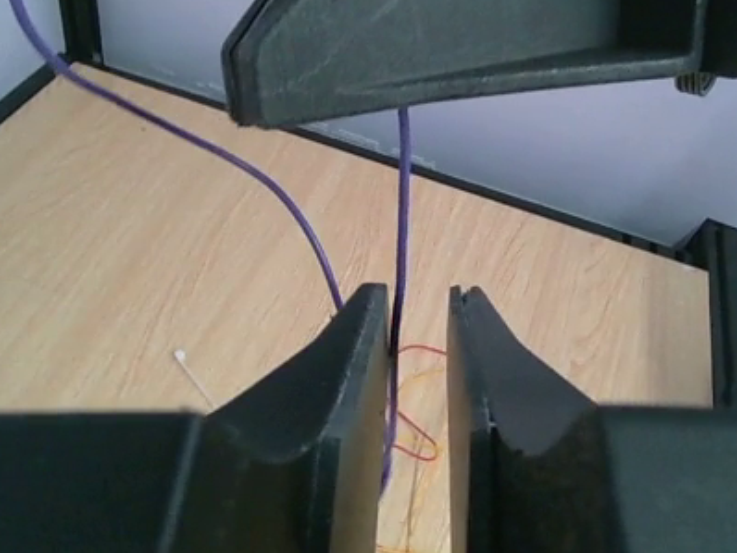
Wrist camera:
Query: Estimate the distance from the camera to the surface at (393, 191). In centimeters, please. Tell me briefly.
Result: Roughly 72.4 centimetres from the viewpoint.
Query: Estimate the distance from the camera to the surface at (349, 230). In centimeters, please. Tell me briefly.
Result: Roughly 68.3 centimetres from the viewpoint.
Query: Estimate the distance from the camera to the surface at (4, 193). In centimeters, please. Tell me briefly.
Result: Roughly 64.6 centimetres from the viewpoint.
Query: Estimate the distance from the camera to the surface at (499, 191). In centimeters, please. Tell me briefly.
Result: Roughly 81.7 centimetres from the viewpoint.
